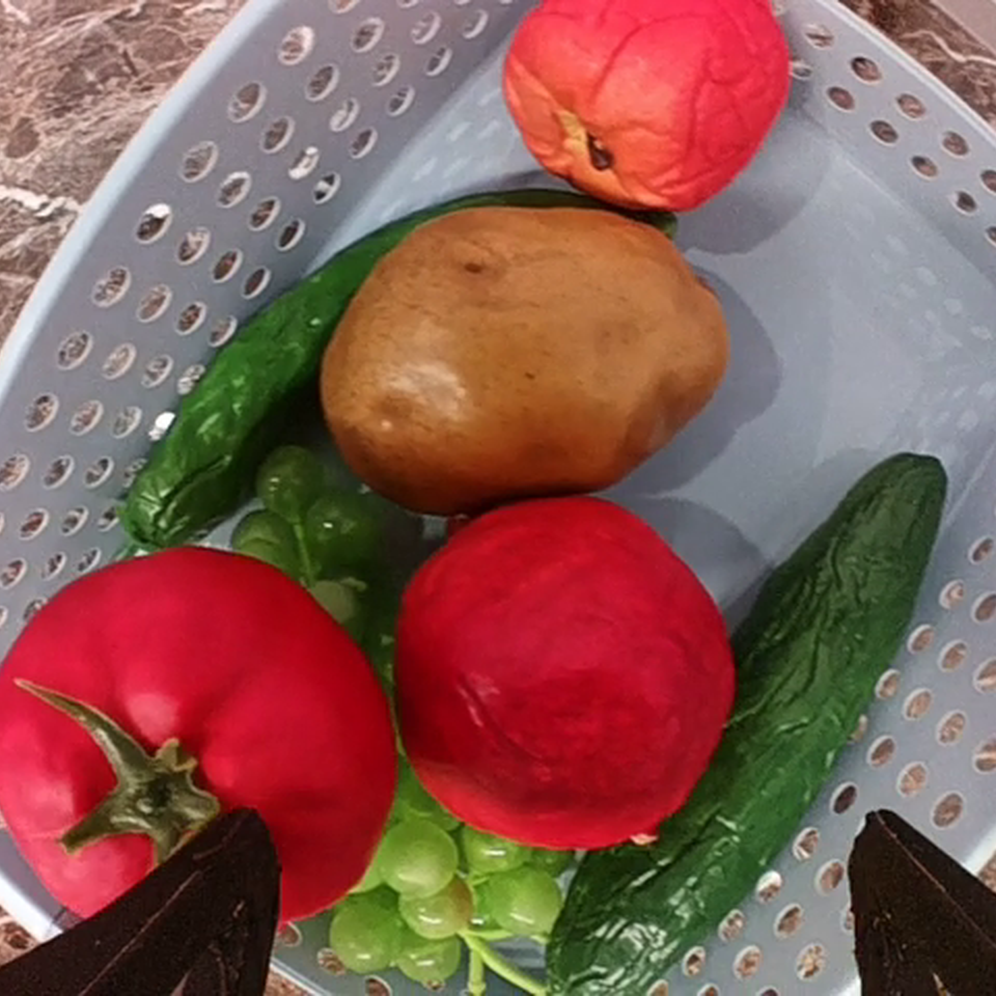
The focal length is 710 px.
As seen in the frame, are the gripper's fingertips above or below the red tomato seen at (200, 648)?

below

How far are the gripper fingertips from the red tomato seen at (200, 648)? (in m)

0.062

